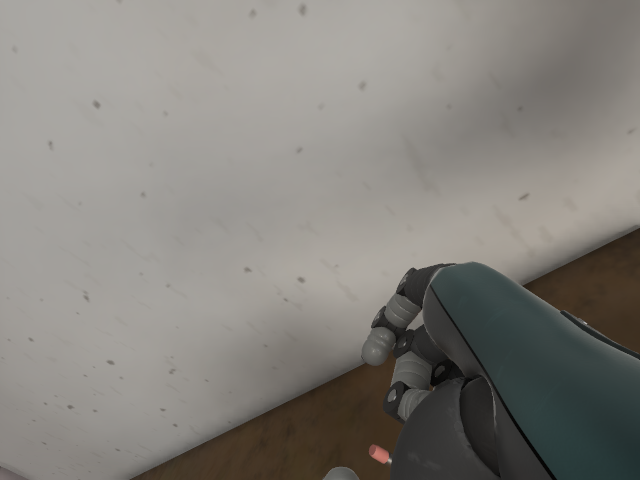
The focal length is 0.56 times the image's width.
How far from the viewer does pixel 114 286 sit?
22.59 inches

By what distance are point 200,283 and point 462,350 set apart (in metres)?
0.494

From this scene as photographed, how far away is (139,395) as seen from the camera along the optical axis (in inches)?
29.12

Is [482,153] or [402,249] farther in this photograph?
[402,249]

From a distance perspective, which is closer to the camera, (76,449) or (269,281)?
(269,281)

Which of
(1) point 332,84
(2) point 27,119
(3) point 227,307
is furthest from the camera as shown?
(3) point 227,307

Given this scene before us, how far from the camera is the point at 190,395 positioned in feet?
2.340

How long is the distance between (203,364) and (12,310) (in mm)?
346

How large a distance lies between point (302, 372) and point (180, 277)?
0.258 metres

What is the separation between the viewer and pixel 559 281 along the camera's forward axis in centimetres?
42.4

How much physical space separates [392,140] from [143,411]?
75.1 cm

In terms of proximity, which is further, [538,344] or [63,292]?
[63,292]

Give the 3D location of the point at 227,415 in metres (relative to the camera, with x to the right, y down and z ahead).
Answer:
(-0.185, 0.350, 0.734)

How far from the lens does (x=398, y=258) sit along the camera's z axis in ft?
1.541

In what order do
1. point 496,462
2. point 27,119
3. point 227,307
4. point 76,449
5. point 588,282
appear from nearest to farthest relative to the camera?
point 496,462 → point 588,282 → point 27,119 → point 227,307 → point 76,449

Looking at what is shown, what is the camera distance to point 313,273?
503 mm

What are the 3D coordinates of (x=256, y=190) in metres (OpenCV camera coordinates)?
(-0.077, -0.060, 0.445)

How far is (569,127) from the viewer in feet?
1.173

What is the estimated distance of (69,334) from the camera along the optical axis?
66.0 centimetres

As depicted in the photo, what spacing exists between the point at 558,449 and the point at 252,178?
1.334 ft

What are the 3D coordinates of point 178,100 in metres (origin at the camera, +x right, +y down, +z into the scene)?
(-0.153, -0.151, 0.397)

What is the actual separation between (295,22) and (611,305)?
0.409 metres

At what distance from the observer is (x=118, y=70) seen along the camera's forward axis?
389mm
